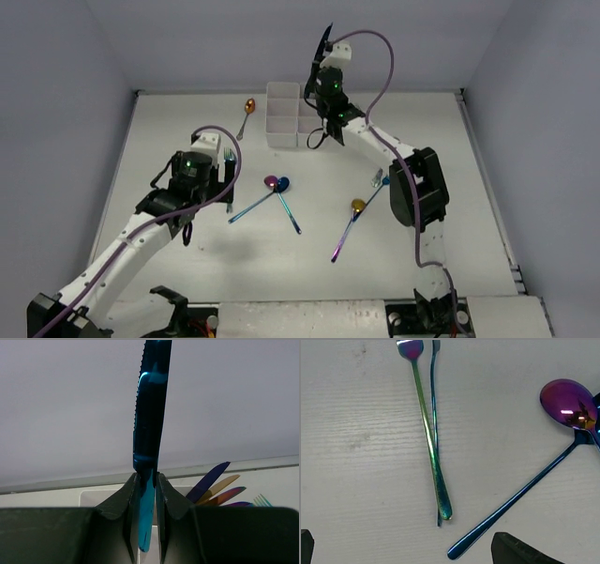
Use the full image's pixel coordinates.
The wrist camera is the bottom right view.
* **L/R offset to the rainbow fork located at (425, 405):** right: 0.015 m
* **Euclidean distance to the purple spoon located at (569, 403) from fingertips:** 0.209 m
